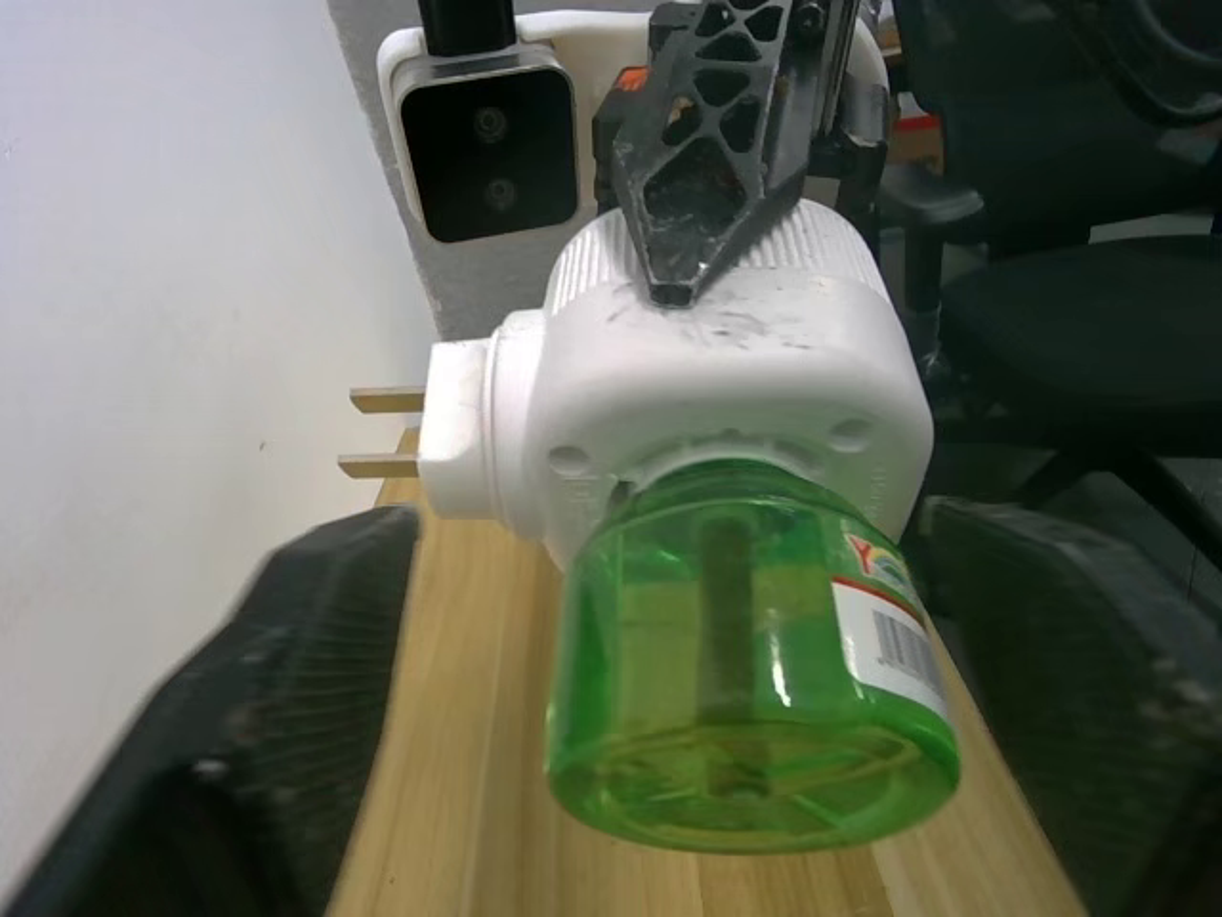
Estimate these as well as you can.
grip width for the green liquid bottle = 0.04 m.
